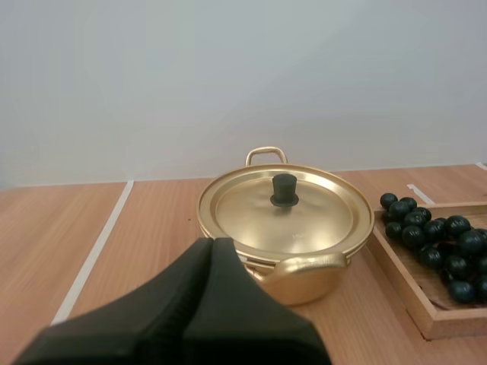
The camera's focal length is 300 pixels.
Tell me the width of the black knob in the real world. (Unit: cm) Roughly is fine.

2 centimetres.

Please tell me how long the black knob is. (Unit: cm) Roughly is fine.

3 centimetres.

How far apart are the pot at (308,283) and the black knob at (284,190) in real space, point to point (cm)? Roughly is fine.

8 centimetres.

